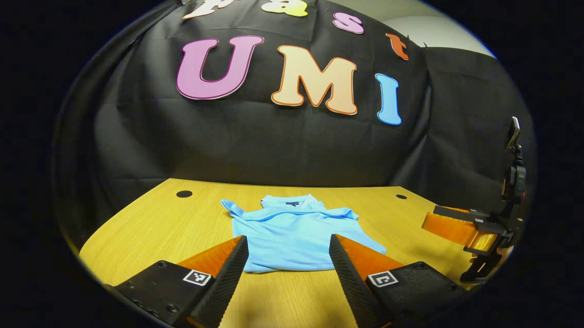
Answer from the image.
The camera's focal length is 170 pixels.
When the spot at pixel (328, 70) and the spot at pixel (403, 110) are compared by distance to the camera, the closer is the spot at pixel (328, 70).
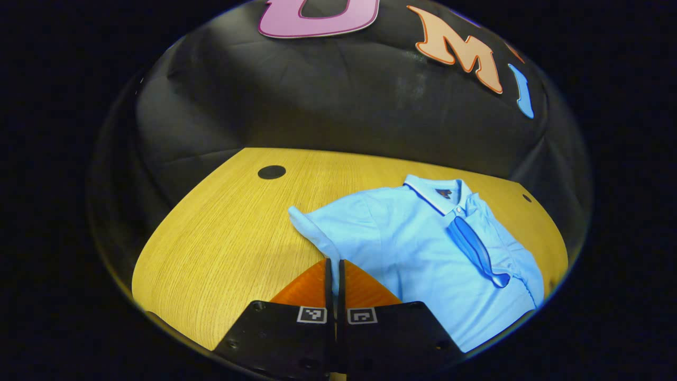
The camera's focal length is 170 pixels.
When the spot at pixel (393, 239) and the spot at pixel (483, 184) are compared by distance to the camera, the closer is the spot at pixel (393, 239).
